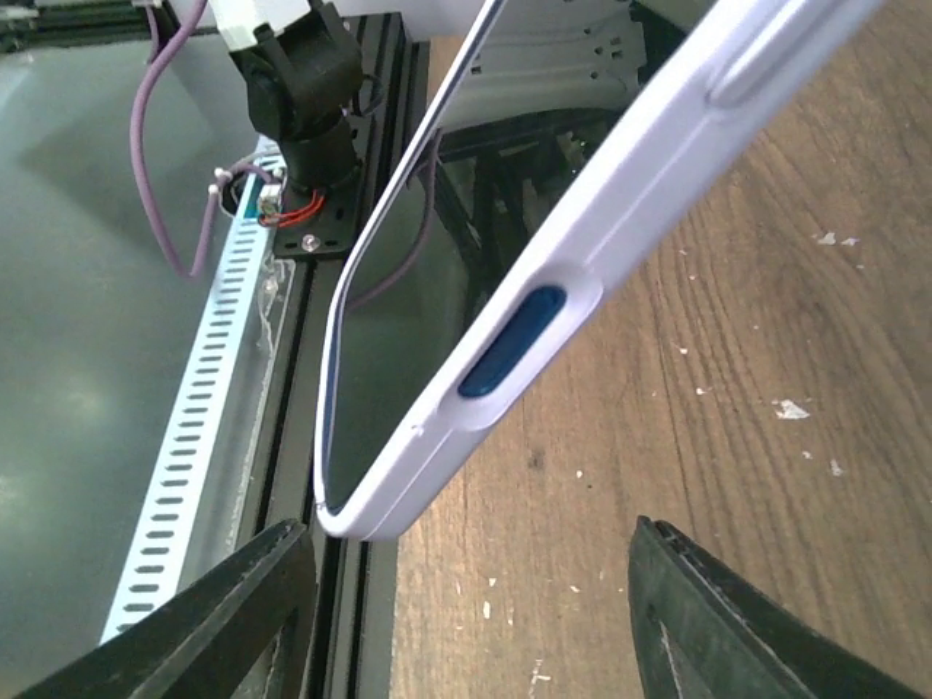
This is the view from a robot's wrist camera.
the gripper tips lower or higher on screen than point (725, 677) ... higher
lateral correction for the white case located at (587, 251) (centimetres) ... 1 to the right
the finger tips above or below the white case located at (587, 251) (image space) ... below
